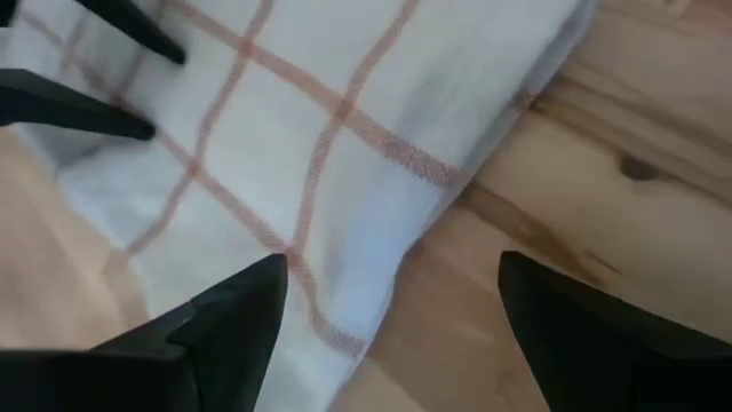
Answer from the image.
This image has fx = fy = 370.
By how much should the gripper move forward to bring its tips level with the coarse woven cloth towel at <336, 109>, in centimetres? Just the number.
4.5

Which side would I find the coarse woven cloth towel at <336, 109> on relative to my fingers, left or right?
left

